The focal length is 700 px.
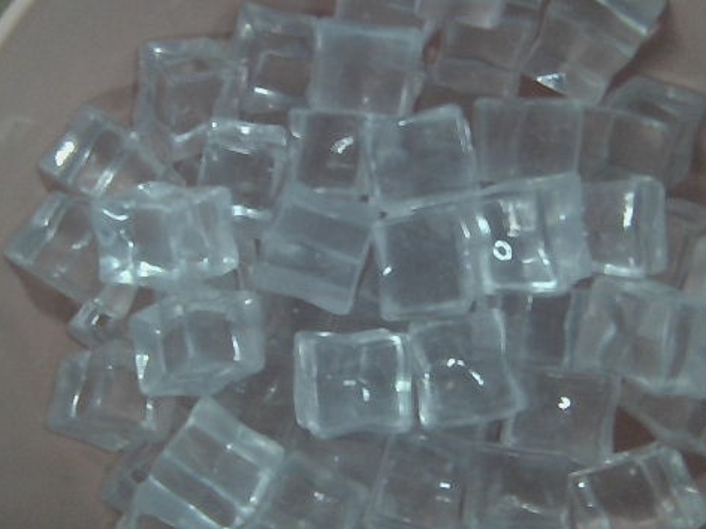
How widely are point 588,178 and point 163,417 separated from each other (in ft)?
0.39

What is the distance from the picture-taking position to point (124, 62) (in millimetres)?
167

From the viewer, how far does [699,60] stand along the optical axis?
161 mm

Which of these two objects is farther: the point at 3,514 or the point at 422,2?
the point at 422,2

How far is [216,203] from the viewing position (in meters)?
0.17

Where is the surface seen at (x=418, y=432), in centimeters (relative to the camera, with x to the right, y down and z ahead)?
(1.5, 3.9, 16.3)

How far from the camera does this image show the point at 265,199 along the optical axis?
170mm

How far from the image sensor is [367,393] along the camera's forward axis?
162mm

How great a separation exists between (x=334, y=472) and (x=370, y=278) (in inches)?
1.81

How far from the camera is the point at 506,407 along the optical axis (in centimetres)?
16.2

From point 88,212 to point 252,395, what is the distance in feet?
0.19

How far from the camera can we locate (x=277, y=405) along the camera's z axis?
166mm

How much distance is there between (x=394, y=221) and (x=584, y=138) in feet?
0.17

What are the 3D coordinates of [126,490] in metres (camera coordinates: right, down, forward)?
(-0.055, 0.055, 0.167)

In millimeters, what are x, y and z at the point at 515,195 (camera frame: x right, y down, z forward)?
(38, -16, 163)

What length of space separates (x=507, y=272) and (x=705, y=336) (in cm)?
4.7

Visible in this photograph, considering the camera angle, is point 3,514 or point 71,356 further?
point 71,356

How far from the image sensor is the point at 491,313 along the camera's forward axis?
0.16 meters

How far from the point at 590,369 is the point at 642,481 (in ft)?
0.09

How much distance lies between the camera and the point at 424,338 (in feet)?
0.54

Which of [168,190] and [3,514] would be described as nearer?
[3,514]
